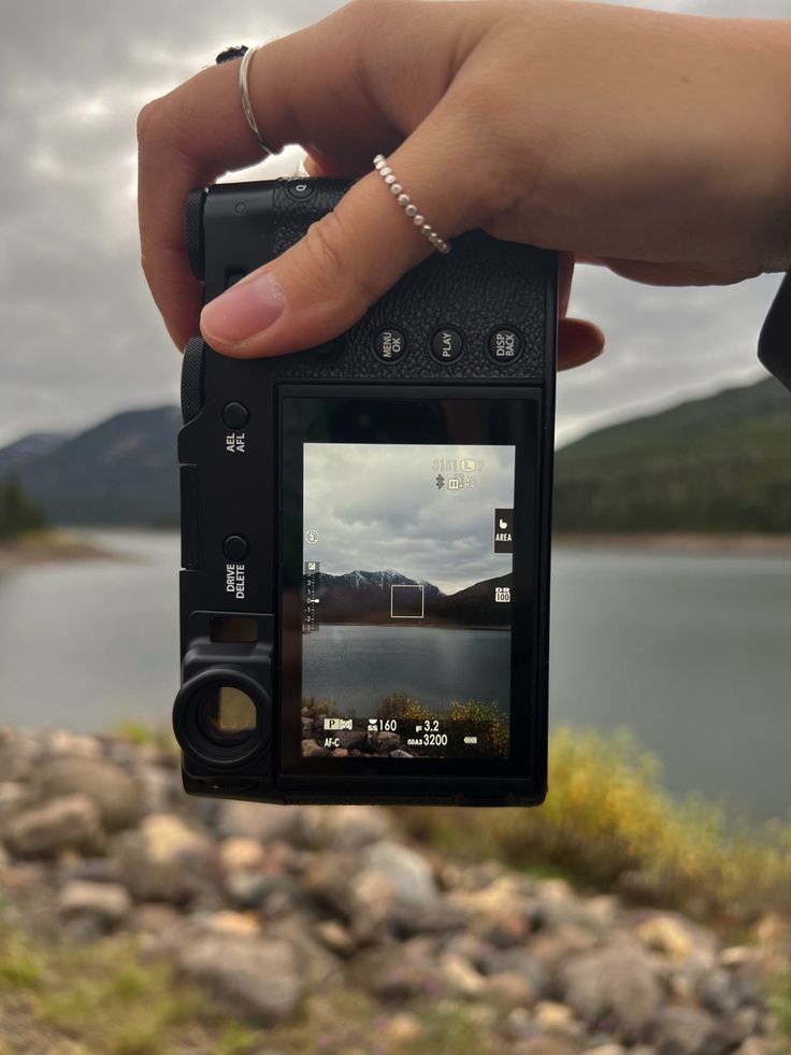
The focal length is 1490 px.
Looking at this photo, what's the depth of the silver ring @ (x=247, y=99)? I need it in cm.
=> 29.3 centimetres
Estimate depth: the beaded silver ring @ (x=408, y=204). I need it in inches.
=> 10.5 inches
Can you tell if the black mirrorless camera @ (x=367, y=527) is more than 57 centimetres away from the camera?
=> nope
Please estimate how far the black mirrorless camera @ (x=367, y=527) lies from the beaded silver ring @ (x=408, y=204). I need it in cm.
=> 5.9 centimetres
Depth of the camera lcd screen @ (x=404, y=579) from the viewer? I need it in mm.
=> 276 millimetres
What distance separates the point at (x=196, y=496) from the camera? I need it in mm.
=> 284 millimetres
